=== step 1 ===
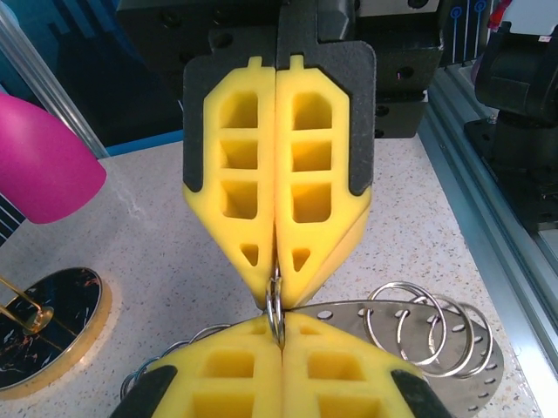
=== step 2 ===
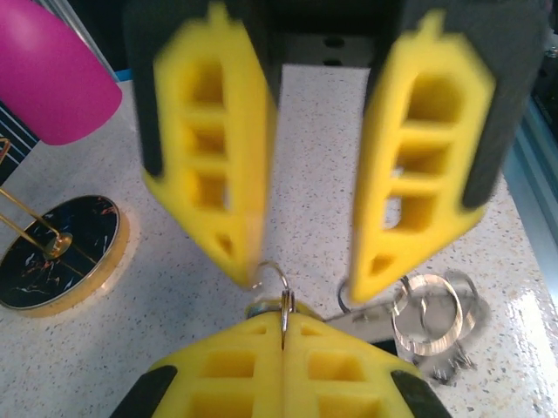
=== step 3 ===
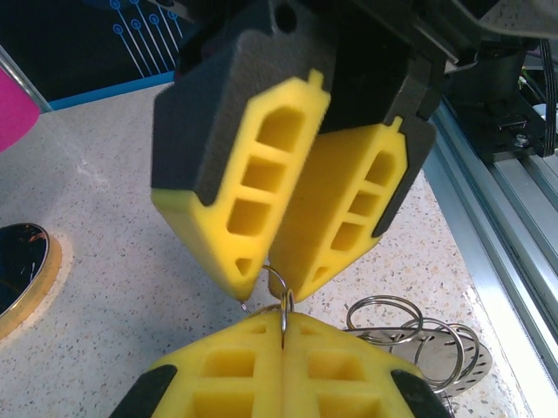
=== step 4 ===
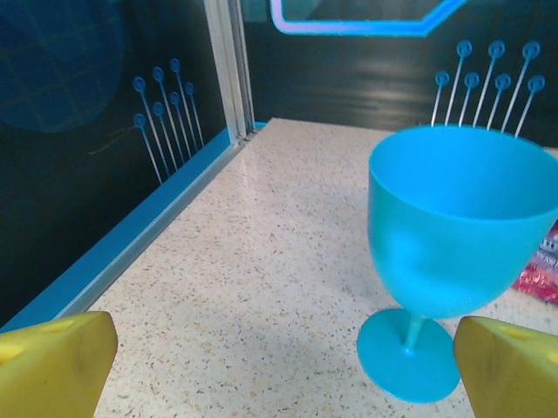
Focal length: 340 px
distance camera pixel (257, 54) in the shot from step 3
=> approx. 2.7 inches
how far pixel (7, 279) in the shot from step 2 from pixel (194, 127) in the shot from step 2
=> approx. 16.5 inches
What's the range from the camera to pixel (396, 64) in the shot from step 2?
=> approx. 2.5 inches
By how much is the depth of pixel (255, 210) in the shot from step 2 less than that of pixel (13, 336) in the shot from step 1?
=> 11.4 inches
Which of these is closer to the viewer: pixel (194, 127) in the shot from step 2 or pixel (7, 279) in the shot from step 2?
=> pixel (194, 127) in the shot from step 2
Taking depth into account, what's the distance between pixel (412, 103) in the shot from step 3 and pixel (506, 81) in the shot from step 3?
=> approx. 13.1 inches
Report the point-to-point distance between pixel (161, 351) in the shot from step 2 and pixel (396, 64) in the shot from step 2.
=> approx. 12.0 inches
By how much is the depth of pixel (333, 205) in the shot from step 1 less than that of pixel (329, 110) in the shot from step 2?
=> 14.3 inches
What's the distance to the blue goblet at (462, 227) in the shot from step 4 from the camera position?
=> approx. 5.0 inches
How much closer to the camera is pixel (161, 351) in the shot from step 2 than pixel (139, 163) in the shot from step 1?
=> 14.7 inches
